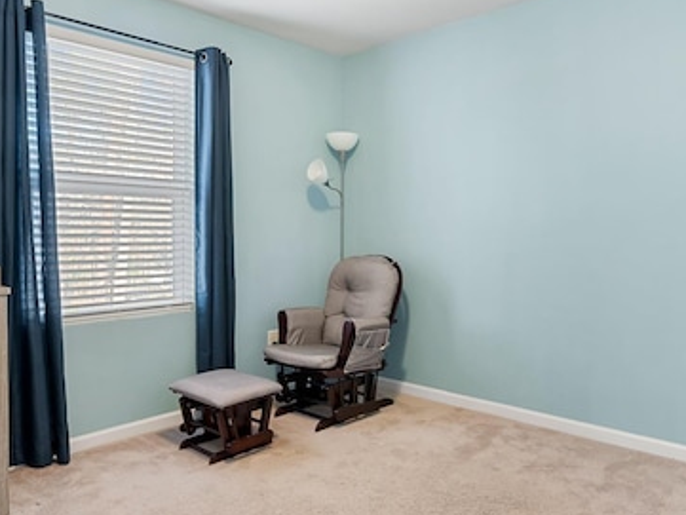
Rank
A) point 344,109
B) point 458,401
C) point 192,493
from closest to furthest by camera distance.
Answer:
point 192,493 < point 458,401 < point 344,109

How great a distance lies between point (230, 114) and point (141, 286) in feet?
3.79

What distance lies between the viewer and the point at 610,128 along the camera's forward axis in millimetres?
2876

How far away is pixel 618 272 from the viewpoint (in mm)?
2878

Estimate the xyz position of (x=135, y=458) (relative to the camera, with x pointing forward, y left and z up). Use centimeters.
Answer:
(291, 98, -96)

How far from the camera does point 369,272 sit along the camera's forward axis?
3.74 m

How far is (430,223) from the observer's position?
148 inches

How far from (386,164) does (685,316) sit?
211cm

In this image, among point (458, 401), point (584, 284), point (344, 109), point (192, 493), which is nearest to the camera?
point (192, 493)

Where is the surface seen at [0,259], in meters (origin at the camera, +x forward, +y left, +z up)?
(2.65, 1.49, 0.00)

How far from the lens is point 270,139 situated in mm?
3833

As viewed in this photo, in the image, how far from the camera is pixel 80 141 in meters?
3.01

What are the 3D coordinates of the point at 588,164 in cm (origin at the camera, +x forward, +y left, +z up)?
(298, -132, 50)

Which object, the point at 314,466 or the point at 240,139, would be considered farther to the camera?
the point at 240,139

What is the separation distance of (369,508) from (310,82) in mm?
2858

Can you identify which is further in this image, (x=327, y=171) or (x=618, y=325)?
(x=327, y=171)

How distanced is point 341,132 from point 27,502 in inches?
111

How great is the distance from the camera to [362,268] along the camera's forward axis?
379cm

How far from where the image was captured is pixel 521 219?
327 cm

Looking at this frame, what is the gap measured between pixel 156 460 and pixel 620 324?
93.9 inches

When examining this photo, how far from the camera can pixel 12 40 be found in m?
2.67

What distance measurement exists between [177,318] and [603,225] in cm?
242

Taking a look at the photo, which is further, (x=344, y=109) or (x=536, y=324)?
(x=344, y=109)
